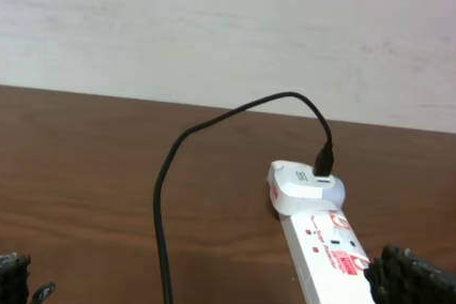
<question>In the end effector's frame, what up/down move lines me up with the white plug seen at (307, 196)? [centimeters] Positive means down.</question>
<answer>10.6</answer>
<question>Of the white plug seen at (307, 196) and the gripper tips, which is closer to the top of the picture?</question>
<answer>the white plug seen at (307, 196)</answer>
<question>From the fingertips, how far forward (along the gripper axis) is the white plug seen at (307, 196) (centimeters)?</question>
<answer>22.4</answer>
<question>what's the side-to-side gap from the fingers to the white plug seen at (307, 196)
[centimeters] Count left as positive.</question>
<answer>-11.3</answer>
